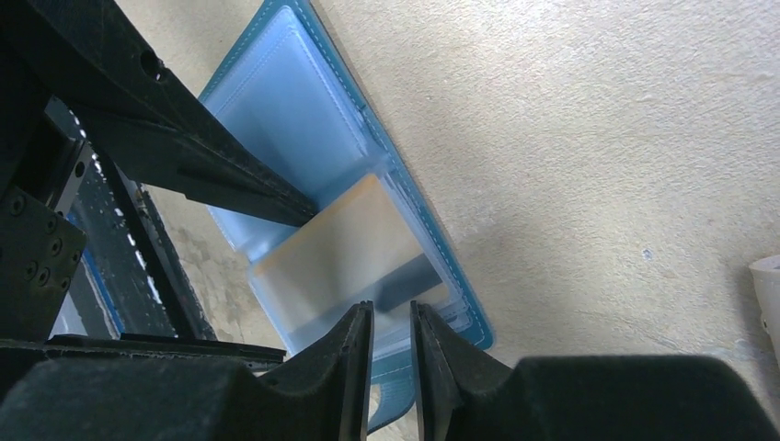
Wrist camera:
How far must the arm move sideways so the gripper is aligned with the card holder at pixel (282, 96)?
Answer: 0.043 m left
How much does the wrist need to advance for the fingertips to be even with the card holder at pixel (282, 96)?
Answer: 0.069 m
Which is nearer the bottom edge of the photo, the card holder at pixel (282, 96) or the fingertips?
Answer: the fingertips
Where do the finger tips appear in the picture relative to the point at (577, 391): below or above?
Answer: above
